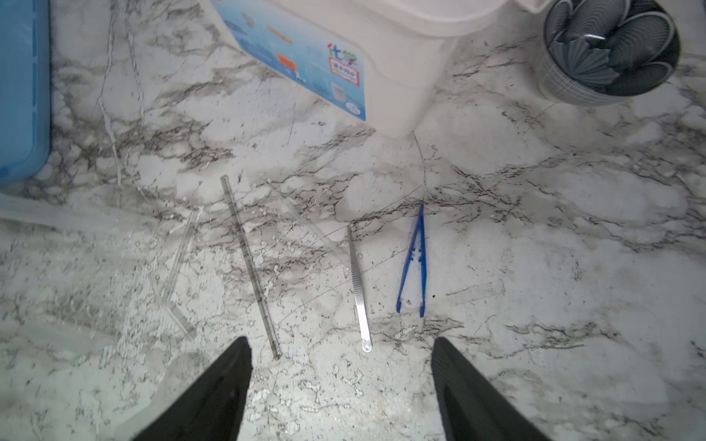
Operator: Which is at less depth: point (x=273, y=343) or point (x=225, y=357)?
Robot: point (x=225, y=357)
Operator: Let me know the depth of point (x=224, y=360).
Robot: 3.2 inches
Operator: Guess how far point (x=200, y=271) is from the lens.
Robot: 10.9 inches
Operator: Check: point (x=357, y=210) nearer than 20 inches to camera? Answer yes or no.
Robot: yes
Operator: From this vantage point, how far off is point (x=101, y=29)?
Robot: 14.1 inches
